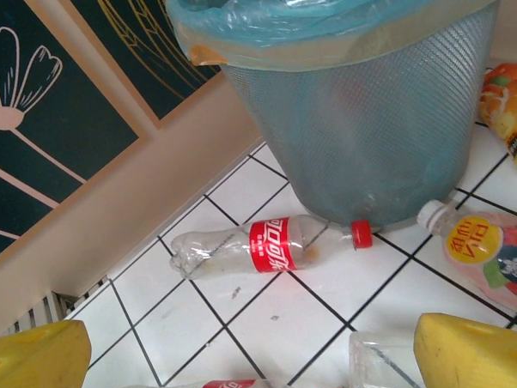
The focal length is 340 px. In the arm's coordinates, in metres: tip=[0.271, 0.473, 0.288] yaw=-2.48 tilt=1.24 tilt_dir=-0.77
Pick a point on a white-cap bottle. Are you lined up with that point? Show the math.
White-cap bottle: at (474, 253)
Spot straight below the gripper: below the image
Error right in the image ~ 0.123 m
Error up in the image ~ 0.126 m
Image right, in the arm's axes = (cos(yaw), sin(yaw)) = (cos(-2.48), sin(-2.48)) = (-0.789, -0.614)
Image up, in the arm's axes = (-sin(yaw), cos(yaw)) = (0.614, -0.789)
Move = error right * image right + error up * image up = 0.123 * (-0.789, -0.614) + 0.126 * (0.614, -0.789) = (-0.020, -0.175) m
New position = tip + move = (0.271, 0.473) + (-0.020, -0.175) = (0.251, 0.298) m
Distance to move = sqrt((-0.020)**2 + (-0.175)**2) = 0.176 m
Lined up (within 0.02 m)? 0.176 >= 0.02, so no
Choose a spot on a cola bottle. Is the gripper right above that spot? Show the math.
Cola bottle: at (268, 245)
Spot straight below the gripper: below the image
Error right in the image ~ -0.057 m
Error up in the image ~ 0.189 m
Image right, in the arm's axes = (cos(yaw), sin(yaw)) = (cos(-2.48), sin(-2.48)) = (-0.789, -0.614)
Image up, in the arm's axes = (-sin(yaw), cos(yaw)) = (0.614, -0.789)
Move = error right * image right + error up * image up = -0.057 * (-0.789, -0.614) + 0.189 * (0.614, -0.789) = (0.161, -0.114) m
New position = tip + move = (0.271, 0.473) + (0.161, -0.114) = (0.432, 0.359) m
Distance to move = sqrt(0.161**2 + (-0.114)**2) = 0.197 m
Lined up (within 0.02 m)? 0.197 >= 0.02, so no
